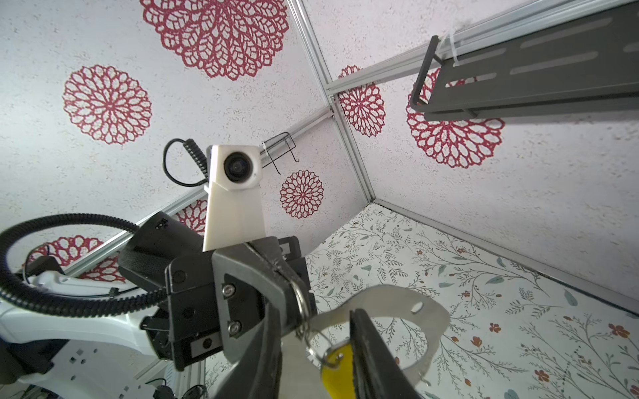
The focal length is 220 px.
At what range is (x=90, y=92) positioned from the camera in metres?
0.525

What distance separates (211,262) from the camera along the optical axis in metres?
0.152

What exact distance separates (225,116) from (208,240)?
0.575 metres

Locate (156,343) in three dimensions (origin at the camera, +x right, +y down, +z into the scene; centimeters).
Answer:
(-15.5, 13.5, 21.5)

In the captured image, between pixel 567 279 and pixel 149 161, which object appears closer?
pixel 567 279

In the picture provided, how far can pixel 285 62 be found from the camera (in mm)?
693

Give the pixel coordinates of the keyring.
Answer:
(398, 303)

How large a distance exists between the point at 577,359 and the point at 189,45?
0.958 m

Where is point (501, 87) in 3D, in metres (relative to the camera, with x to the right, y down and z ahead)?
(0.236, -0.128, 0.285)

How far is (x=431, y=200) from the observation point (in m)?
0.643

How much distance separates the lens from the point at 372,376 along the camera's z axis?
64 mm

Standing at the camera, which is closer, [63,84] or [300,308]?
[300,308]

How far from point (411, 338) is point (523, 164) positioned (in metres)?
0.365

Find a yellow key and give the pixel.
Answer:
(340, 367)

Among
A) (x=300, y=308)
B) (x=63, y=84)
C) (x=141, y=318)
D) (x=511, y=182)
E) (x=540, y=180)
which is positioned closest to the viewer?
(x=300, y=308)

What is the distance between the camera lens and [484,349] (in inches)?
14.71

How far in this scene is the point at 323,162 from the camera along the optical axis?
2.686ft

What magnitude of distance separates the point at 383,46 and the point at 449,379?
613mm

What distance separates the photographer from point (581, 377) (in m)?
0.305
